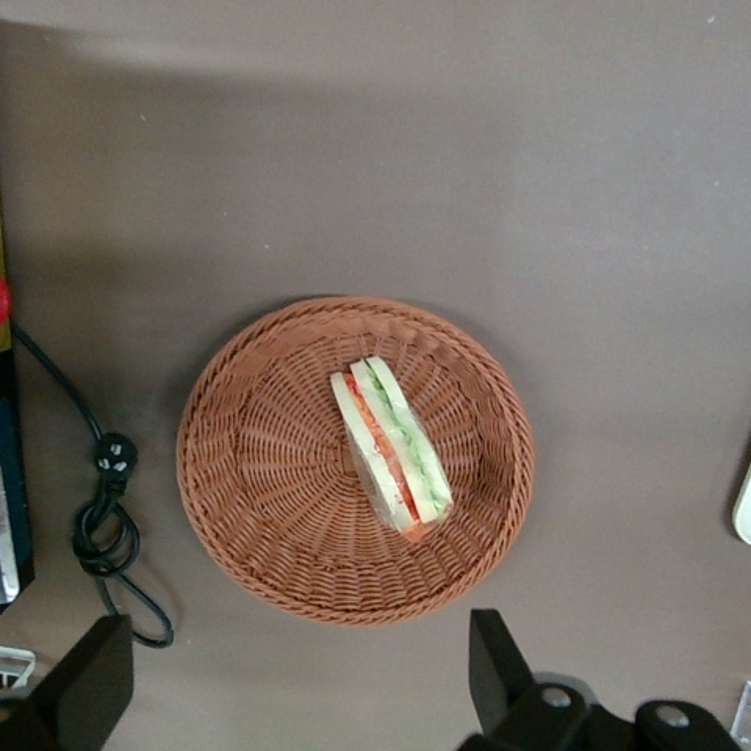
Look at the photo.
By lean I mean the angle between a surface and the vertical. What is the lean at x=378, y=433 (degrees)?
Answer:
41
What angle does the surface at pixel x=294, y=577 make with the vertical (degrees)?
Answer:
28
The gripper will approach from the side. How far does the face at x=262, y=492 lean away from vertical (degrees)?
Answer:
89
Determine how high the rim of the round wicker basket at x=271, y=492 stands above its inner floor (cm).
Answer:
4.1
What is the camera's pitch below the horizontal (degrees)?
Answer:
76
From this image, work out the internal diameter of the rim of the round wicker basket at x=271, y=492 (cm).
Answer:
27.2
